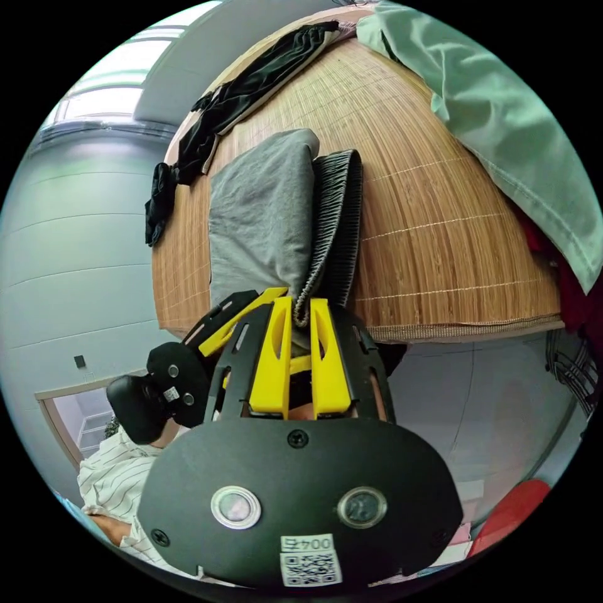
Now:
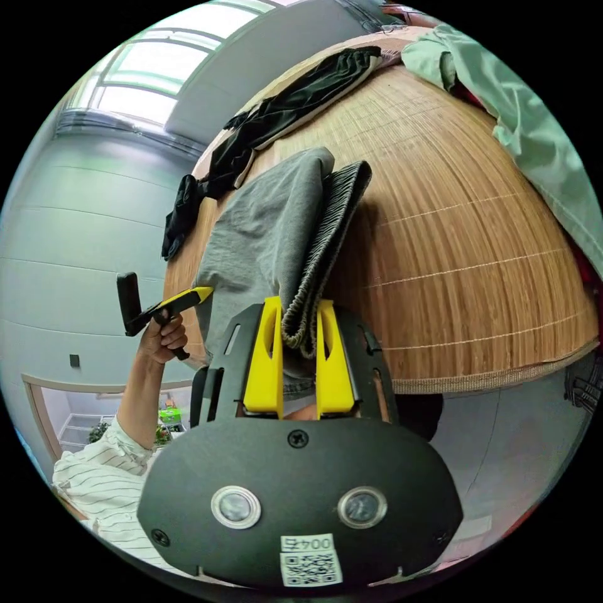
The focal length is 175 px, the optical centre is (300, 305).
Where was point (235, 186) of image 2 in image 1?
[203, 172]
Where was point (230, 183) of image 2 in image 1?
[198, 169]
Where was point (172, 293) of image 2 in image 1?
[160, 277]
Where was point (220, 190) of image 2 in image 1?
[190, 176]
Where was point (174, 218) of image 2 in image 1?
[153, 206]
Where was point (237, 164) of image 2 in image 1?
[203, 151]
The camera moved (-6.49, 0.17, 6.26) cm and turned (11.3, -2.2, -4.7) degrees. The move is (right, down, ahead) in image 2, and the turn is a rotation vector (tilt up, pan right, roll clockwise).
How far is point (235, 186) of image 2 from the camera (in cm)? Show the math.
In image 1: (203, 172)
Lens distortion: too large to triangulate
Estimated depth ≈ 43.6 cm
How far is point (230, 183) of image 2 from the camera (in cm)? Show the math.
In image 1: (198, 169)
Lens distortion: too large to triangulate
Estimated depth ≈ 45.1 cm
